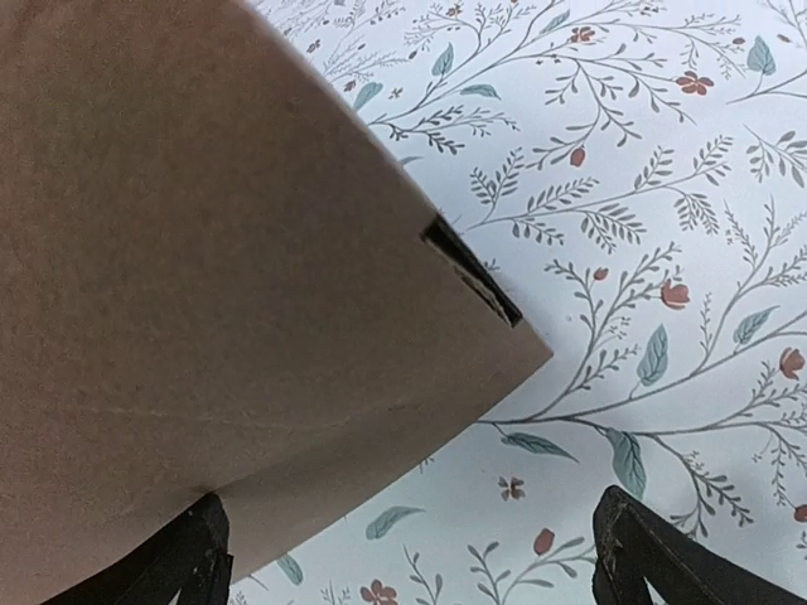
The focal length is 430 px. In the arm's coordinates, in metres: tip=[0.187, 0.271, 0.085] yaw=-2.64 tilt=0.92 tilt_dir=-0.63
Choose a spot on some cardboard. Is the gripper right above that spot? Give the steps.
Cardboard: pixel (240, 315)
Spot straight below the gripper: (503, 493)
Gap right in the image ≈ 0.000 m
Gap up in the image ≈ 0.037 m
Image right, in the arm's axes = (cos(yaw), sin(yaw)) = (cos(-2.64), sin(-2.64)) = (-0.877, -0.481)
Image up, in the arm's axes = (-sin(yaw), cos(yaw)) = (0.481, -0.877)
Move = gap right × image right + gap up × image up = 0.000 × (-0.877, -0.481) + 0.037 × (0.481, -0.877) = (0.018, -0.032) m
Goal = tip + move = (0.187, 0.271) + (0.018, -0.032) = (0.205, 0.239) m
Distance to move = √(0.018² + (-0.032)²) = 0.037 m
Lined up (within 0.02 m)? 0.037 ≥ 0.02, so no
